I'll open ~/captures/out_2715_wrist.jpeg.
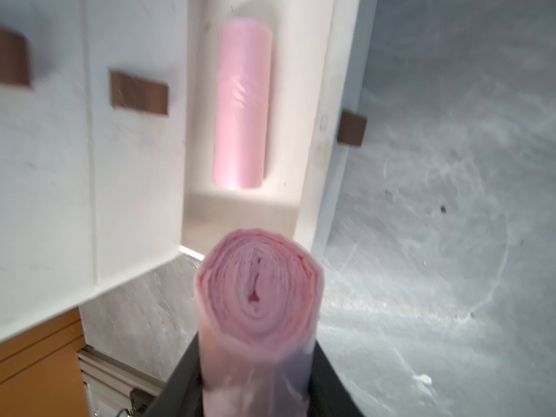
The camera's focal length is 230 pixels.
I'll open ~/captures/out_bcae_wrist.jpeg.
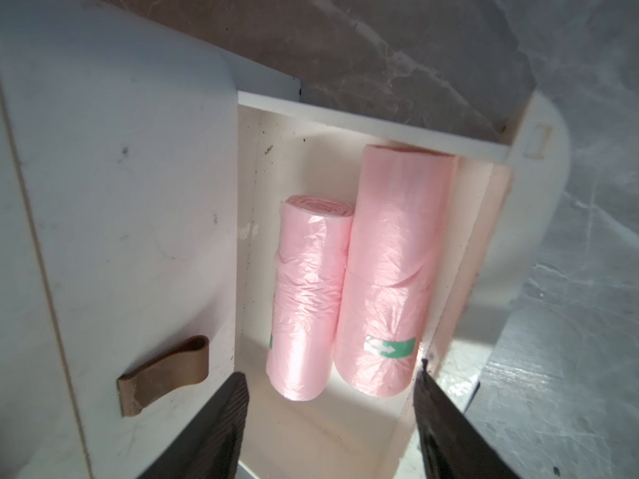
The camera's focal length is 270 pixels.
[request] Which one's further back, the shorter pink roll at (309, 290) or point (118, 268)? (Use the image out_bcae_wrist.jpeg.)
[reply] the shorter pink roll at (309, 290)
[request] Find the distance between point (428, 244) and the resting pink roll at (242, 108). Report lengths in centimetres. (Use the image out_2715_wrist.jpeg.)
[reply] 18.7 cm
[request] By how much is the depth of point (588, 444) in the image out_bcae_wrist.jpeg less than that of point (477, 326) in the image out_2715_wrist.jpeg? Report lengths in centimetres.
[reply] 4.8 cm
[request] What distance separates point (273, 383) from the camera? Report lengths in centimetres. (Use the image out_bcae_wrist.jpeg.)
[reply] 19.7 cm
